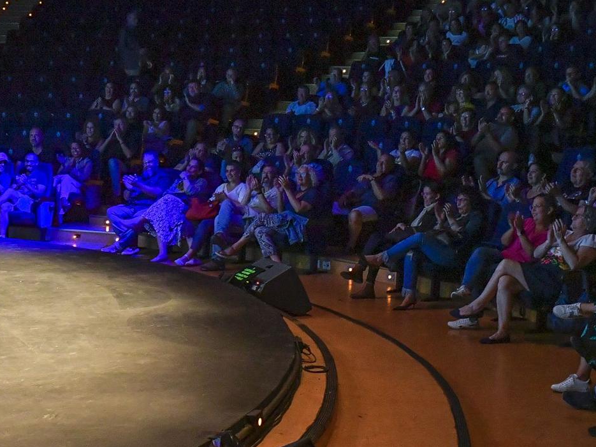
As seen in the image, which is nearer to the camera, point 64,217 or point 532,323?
point 532,323

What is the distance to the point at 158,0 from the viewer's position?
40.7ft

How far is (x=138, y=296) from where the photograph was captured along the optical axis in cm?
524

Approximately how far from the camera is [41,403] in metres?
3.30

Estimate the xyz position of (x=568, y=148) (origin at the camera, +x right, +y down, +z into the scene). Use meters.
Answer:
(1.88, -0.52, 7.08)

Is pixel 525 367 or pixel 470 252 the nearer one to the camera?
pixel 525 367

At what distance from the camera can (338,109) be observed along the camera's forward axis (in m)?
8.66

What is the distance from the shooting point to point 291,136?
8499mm

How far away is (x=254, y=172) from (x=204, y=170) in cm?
62

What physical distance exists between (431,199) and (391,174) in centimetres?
78

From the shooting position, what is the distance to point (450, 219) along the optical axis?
20.9 ft

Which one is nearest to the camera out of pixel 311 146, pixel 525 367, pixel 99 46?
pixel 525 367

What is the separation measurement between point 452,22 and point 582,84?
2.42m

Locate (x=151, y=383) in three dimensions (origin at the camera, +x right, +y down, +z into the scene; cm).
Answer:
(-53, 58, 360)

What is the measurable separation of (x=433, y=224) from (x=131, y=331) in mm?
2684

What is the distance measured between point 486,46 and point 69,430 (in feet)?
23.0

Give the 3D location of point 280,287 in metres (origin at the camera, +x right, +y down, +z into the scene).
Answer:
(-0.10, 0.35, 5.56)

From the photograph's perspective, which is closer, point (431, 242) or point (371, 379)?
point (371, 379)

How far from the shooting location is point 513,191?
6.23 meters

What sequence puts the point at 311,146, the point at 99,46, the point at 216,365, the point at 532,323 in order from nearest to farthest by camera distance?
1. the point at 216,365
2. the point at 532,323
3. the point at 311,146
4. the point at 99,46

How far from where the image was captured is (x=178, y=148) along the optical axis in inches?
342

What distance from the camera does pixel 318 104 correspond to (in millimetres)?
9204

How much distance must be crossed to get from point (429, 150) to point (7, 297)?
11.4ft
